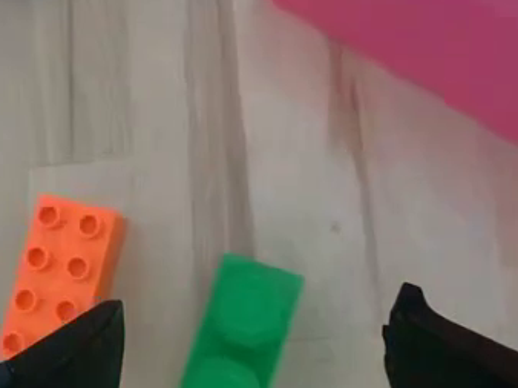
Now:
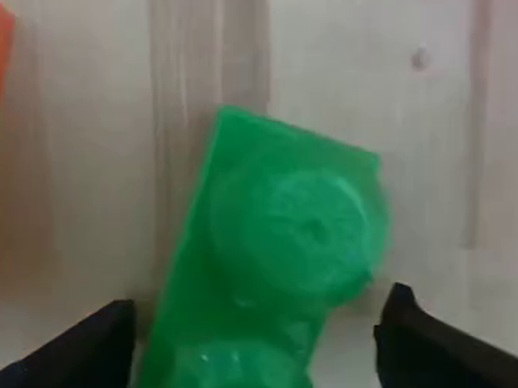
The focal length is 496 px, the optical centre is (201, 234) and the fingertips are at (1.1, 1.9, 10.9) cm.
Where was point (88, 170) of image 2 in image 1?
[161, 293]
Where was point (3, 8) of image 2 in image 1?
[124, 217]
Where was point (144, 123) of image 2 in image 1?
[189, 267]
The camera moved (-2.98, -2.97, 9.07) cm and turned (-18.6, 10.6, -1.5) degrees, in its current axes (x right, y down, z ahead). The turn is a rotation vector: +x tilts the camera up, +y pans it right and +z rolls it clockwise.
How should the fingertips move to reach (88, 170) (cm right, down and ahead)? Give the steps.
Match in image 1: (161, 293)
Lens distortion: small
With the camera's turn undone = (161, 293) rotated by (18.6, -10.6, 1.5) degrees = (65, 127)
Shift in y = 127 - 170 = -43 px
Pixels from centre = 127 - 234 = -107 px
Depth = (focal length × move down - pixels from centre × move ahead) / shift = (496 × (-2.97) - (-107) × 9.07) / (-43) = (-1473.12 - (-970.49)) / (-43) = -502.63 / (-43) = 11.7 cm
Right of the camera = (x - centre x) × depth / focal length = (88 - 201) × 11.7 / 496 = -2.7 cm
Down from the camera = (y - centre y) × depth / focal length = (170 - 234) × 11.7 / 496 = -1.5 cm
From the fingertips = (right, down, depth) - fingertips = (-2.7, -1.5, 11.7) - (1.1, 1.9, 10.9) = (-3.8, -3.4, 0.8) cm
Would closing now pinch that exact spot? no
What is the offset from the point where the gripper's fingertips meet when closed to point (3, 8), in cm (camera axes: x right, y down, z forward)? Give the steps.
Match in image 1: (124, 217)
Lens distortion: small
With the camera's turn undone = (124, 217) rotated by (18.6, -10.6, 1.5) degrees = (19, 39)
Shift in y = 39 - 8 = 31 px
Pixels from centre = 39 - 234 = -195 px
Depth = (focal length × move down - pixels from centre × move ahead) / shift = (496 × (-2.97) - (-195) × 9.07) / 31 = (-1473.12 - (-1768.65)) / 31 = 295.53 / 31 = 9.5 cm
Right of the camera = (x - centre x) × depth / focal length = (3 - 201) × 9.5 / 496 = -3.8 cm
Down from the camera = (y - centre y) × depth / focal length = (8 - 234) × 9.5 / 496 = -4.3 cm
From the fingertips = (right, down, depth) - fingertips = (-3.8, -4.3, 9.5) - (1.1, 1.9, 10.9) = (-4.9, -6.2, -1.4) cm
Would closing now pinch that exact spot? no
